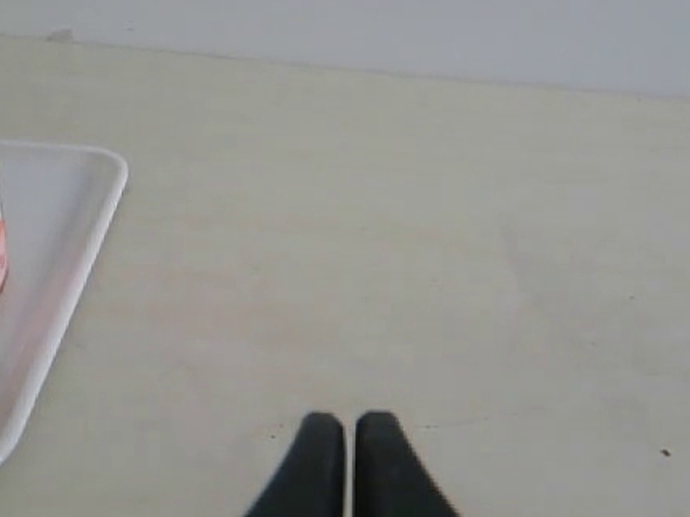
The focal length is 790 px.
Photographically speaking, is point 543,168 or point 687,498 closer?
point 687,498

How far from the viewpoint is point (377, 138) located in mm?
581

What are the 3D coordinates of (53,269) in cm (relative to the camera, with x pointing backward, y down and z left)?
(-41.9, 0.6, 15.2)

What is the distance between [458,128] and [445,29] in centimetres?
10.3

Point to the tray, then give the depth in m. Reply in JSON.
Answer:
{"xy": [47, 274], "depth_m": 0.416}

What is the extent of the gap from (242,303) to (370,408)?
96 millimetres

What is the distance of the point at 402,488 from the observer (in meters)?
0.092

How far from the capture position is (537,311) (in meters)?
0.427

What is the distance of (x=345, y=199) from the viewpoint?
50.6cm

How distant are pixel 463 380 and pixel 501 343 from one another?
0.038 meters

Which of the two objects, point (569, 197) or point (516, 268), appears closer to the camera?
point (516, 268)

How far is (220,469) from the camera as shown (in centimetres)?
32.4

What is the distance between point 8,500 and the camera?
1.005 ft

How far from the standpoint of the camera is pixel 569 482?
1.092 ft

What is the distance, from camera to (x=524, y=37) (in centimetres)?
65.8

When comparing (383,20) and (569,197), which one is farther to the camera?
(383,20)

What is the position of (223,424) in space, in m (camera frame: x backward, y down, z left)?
(-0.344, 0.072, 0.053)

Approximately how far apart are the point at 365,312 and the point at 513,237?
0.409 feet
